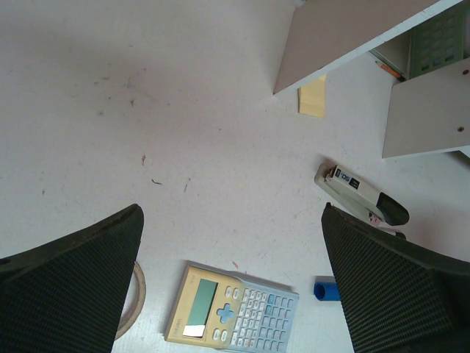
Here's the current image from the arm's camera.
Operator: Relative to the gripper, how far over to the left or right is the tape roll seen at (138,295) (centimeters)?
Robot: Around 9.7 centimeters to the left.
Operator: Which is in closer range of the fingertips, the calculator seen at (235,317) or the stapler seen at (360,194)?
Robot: The calculator.
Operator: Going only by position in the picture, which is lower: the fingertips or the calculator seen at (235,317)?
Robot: The calculator seen at (235,317) is lower in the picture.
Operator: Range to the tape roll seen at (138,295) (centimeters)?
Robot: It's roughly 29.3 centimeters from the lens.
